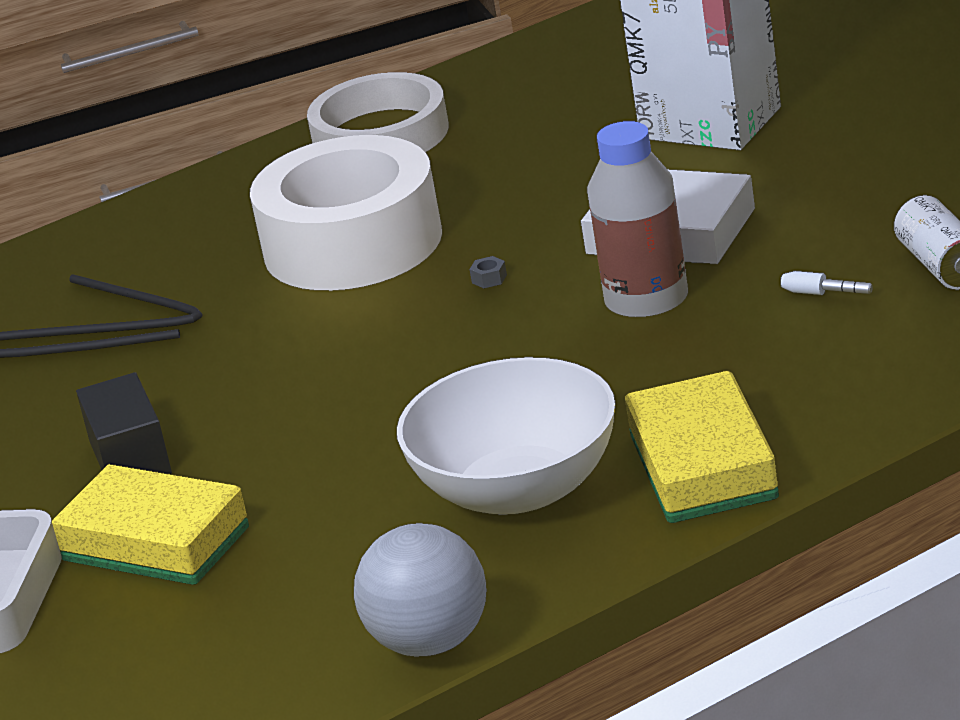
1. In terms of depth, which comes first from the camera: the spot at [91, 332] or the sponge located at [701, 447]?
sponge located at [701, 447]
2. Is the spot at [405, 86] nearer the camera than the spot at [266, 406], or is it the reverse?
spot at [266, 406]
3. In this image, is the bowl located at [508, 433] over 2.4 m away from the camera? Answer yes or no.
No.
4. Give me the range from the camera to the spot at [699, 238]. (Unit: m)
1.78
